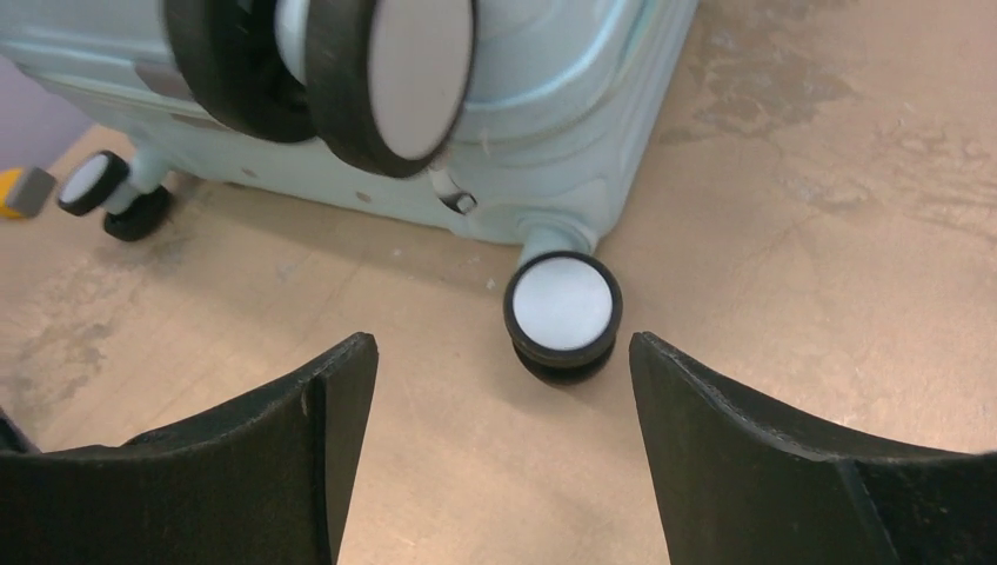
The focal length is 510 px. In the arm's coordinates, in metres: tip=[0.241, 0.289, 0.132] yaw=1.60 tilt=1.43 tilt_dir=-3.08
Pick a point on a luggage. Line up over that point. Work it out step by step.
Luggage: pixel (396, 112)
Spot straight below the gripper: (569, 444)
Gap right in the image ≈ -0.006 m
Gap up in the image ≈ 0.027 m
Image right, in the arm's axes = (cos(yaw), sin(yaw)) = (cos(1.60), sin(1.60)) = (-0.029, 1.000)
Image up, in the arm's axes = (-sin(yaw), cos(yaw)) = (-1.000, -0.029)
Move = gap right × image right + gap up × image up = -0.006 × (-0.029, 1.000) + 0.027 × (-1.000, -0.029) = (-0.027, -0.007) m
Goal = tip + move = (0.241, 0.289) + (-0.027, -0.007) = (0.214, 0.282) m
Length of the move = √((-0.027)² + (-0.007)²) = 0.028 m
Already lined up (within 0.02 m)? 0.028 ≥ 0.02, so no
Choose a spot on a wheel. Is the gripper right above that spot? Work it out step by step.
Wheel: pixel (562, 306)
Spot straight below the gripper: (569, 444)
Gap right in the image ≈ 0.007 m
Gap up in the image ≈ 0.050 m
Image right, in the arm's axes = (cos(yaw), sin(yaw)) = (cos(1.60), sin(1.60)) = (-0.029, 1.000)
Image up, in the arm's axes = (-sin(yaw), cos(yaw)) = (-1.000, -0.029)
Move = gap right × image right + gap up × image up = 0.007 × (-0.029, 1.000) + 0.050 × (-1.000, -0.029) = (-0.050, 0.006) m
Goal = tip + move = (0.241, 0.289) + (-0.050, 0.006) = (0.191, 0.295) m
Length of the move = √((-0.050)² + 0.006²) = 0.050 m
Lined up (within 0.02 m)? 0.050 ≥ 0.02, so no
